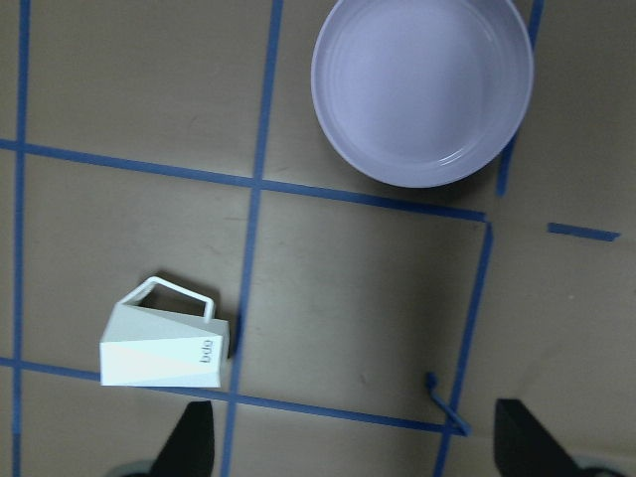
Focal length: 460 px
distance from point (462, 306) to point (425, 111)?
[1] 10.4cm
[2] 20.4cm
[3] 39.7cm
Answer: 2
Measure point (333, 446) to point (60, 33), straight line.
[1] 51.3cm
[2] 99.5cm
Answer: 1
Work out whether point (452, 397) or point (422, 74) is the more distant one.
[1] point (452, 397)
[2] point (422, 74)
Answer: 1
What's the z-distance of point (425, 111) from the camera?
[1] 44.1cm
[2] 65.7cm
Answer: 1
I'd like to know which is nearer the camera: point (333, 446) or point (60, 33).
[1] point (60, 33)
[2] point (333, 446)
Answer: 1
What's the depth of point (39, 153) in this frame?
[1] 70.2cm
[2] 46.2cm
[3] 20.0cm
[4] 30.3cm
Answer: 2
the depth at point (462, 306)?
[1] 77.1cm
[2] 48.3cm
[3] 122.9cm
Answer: 2
